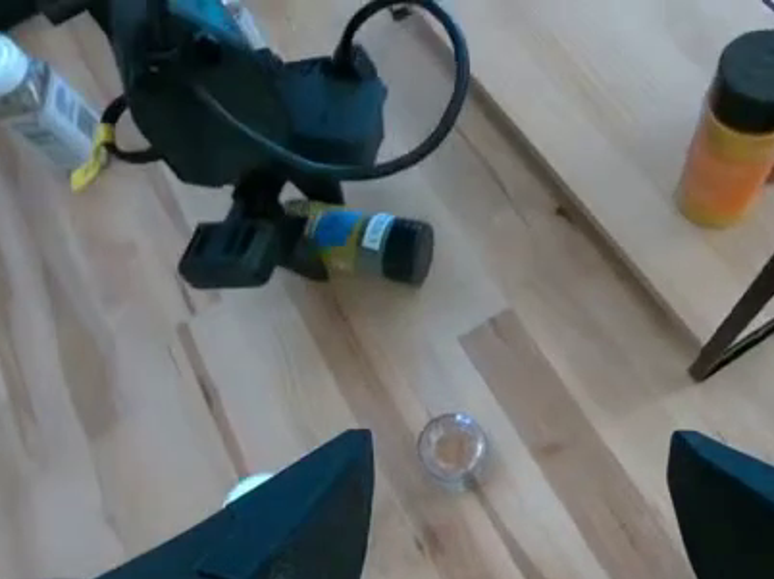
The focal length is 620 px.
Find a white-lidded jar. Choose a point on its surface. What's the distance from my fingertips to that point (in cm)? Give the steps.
Where the fingertips would meet: at (526, 454), depth ≈ 10.9 cm
White-lidded jar: at (33, 102), depth ≈ 45.0 cm
Ahead = object depth − fingertip depth = 45.0 − 10.9 = 34.1 cm
Right of the fingertips ≈ -32.7 cm
Down from the fingertips ≈ -19.8 cm
Straight-line distance = √(ahead² + right² + down²) = √(34.1² + (-32.7)² + (-19.8)²) = 51.2 cm
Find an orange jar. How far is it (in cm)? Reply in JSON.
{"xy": [769, 60], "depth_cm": 28.8}
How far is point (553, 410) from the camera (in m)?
0.406
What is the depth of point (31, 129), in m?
0.469
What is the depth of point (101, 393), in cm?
45.3
